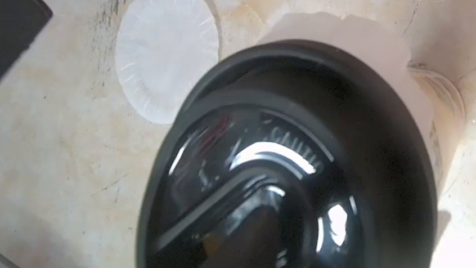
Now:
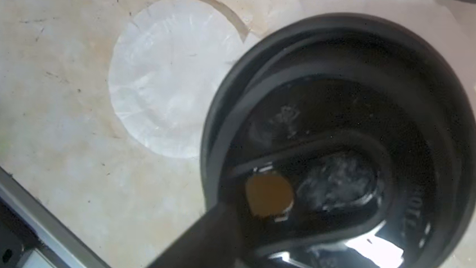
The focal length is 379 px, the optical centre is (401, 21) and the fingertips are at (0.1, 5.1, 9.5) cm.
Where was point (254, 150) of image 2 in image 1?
[174, 214]
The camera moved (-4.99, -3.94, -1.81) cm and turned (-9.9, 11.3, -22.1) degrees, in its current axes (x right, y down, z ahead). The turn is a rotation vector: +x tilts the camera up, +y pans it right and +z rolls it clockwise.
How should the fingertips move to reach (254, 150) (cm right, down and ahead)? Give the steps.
In image 1: (174, 214)
Lens distortion: small
Corrected for the turn = (174, 214) rotated by (9.9, -11.3, 22.1) degrees = (22, 41)
Disparity in x = 22 − 254 = -232 px
Pixels from centre = 22 − 401 = -379 px
Depth = (focal length × move right − pixels from centre × move ahead) ÷ disparity = (379 × (-4.99) − (-379) × (-1.81)) ÷ (-232) = (-1891.21 − 685.99) ÷ (-232) = -2577.2 ÷ (-232) = 11.1 cm
Right of the camera ≈ -4.3 cm
Down from the camera ≈ 3.5 cm
Offset = (right, down, depth) − fingertips = (-4.3, 3.5, 11.1) − (0.1, 5.1, 9.5) = (-4.4, -1.6, 1.6) cm
Between the fingers? no
